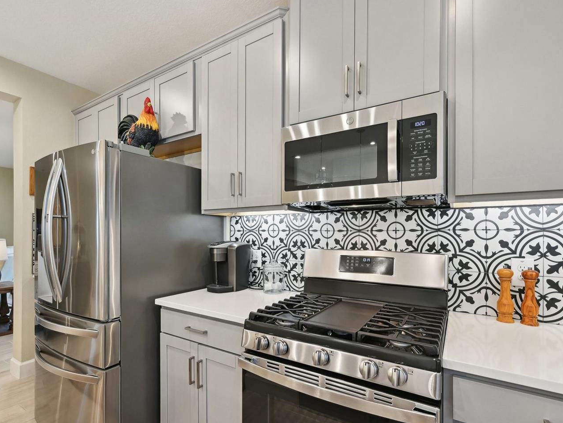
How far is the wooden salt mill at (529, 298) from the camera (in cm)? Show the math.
Opposite edges: (529, 269), (529, 326)
Real size ≈ 24.9 cm
Apparent size = 326 - 269 = 57 px
Focal length ≈ 280 px
Distance from the camera = focal length * real size / apparent size = 280 * 24.9 / 57 = 122.3 cm
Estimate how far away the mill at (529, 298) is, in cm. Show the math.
Opposite edges: (529, 269), (529, 326)
Real size ≈ 24.8 cm
Apparent size = 326 - 269 = 57 px
Distance from the camera = focal length * real size / apparent size = 280 * 24.8 / 57 = 121.8 cm
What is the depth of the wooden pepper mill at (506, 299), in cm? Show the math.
Opposite edges: (505, 268), (505, 323)
Real size ≈ 24.8 cm
Apparent size = 323 - 268 = 55 px
Distance from the camera = focal length * real size / apparent size = 280 * 24.8 / 55 = 126.3 cm
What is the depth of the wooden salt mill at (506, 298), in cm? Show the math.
Opposite edges: (505, 268), (505, 323)
Real size ≈ 24.8 cm
Apparent size = 323 - 268 = 55 px
Distance from the camera = focal length * real size / apparent size = 280 * 24.8 / 55 = 126.3 cm
